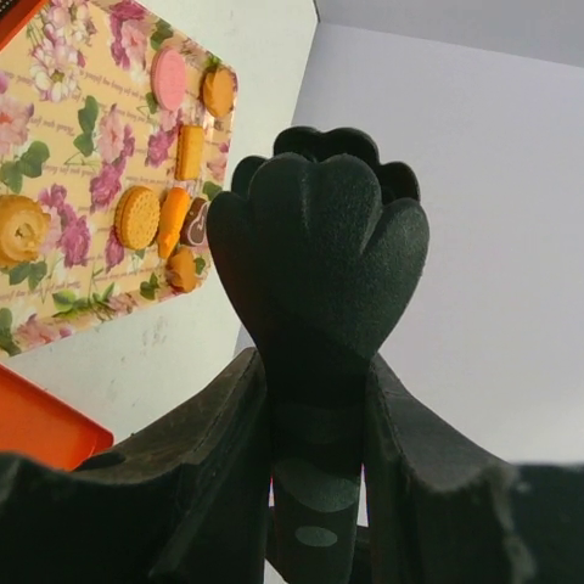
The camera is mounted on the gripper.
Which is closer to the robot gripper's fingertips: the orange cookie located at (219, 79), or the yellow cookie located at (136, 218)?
the yellow cookie

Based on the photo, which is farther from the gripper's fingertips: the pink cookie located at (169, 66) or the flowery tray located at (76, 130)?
the pink cookie

